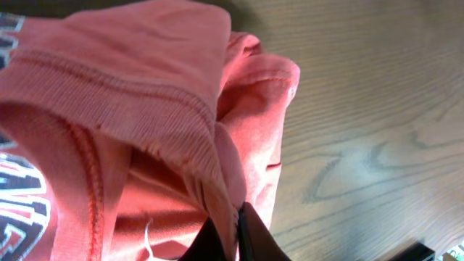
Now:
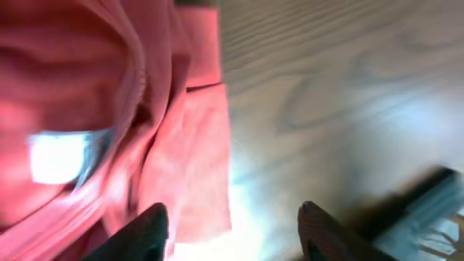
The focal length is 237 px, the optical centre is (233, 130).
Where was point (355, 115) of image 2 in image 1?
[364, 194]
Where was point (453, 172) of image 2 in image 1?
[427, 250]
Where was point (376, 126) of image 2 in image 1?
[377, 204]
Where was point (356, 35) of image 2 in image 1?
[377, 131]
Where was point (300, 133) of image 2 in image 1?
[320, 204]
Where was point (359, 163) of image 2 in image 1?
[359, 234]
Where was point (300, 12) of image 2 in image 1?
[341, 109]
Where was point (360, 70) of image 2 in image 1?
[374, 158]
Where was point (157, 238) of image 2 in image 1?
on the gripper
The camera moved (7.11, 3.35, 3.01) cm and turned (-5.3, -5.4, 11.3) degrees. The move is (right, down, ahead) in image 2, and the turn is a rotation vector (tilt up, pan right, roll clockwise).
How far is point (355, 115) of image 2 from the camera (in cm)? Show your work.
In image 1: (364, 194)
Lens distortion: small
With the camera's turn undone = (364, 194) rotated by (5.3, 5.4, -11.3) degrees = (401, 144)
Parallax in x = 401 − 355 = 46 px
Pixels from centre = 401 − 233 = 168 px
Depth = (focal length × move right − pixels from centre × move ahead) ÷ parallax = (237 × 7.11 − 168 × 3.01) ÷ 46 = (1685.07 − 505.68) ÷ 46 = 1179.39 ÷ 46 = 25.6 cm
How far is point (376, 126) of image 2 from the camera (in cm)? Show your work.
In image 1: (377, 204)
Lens distortion: small
With the camera's turn undone = (377, 204) rotated by (5.3, 5.4, -11.3) degrees = (417, 152)
Parallax in x = 417 − 376 = 41 px
Pixels from centre = 417 − 233 = 184 px
Depth = (focal length × move right − pixels from centre × move ahead) ÷ parallax = (237 × 7.11 − 184 × 3.01) ÷ 41 = (1685.07 − 553.84) ÷ 41 = 1131.23 ÷ 41 = 27.6 cm
